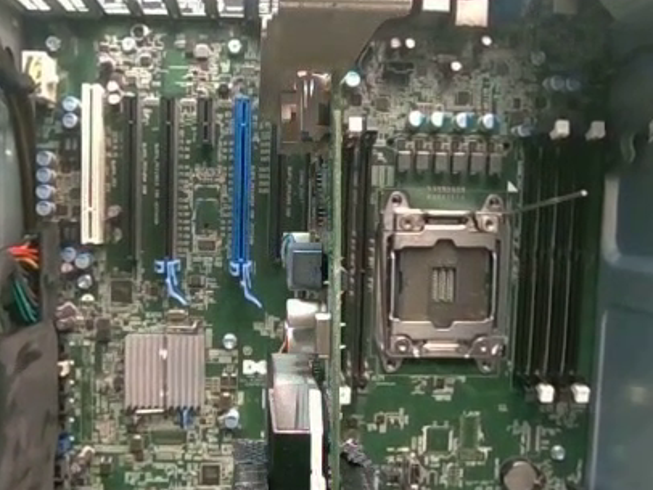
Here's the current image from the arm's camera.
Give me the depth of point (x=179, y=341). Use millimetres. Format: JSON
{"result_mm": 350}
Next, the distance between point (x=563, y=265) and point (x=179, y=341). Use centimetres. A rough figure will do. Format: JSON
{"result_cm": 22}
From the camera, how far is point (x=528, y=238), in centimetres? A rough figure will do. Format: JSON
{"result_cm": 37}
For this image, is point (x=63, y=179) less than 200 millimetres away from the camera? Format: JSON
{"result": false}
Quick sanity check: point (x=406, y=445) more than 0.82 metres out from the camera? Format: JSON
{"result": false}
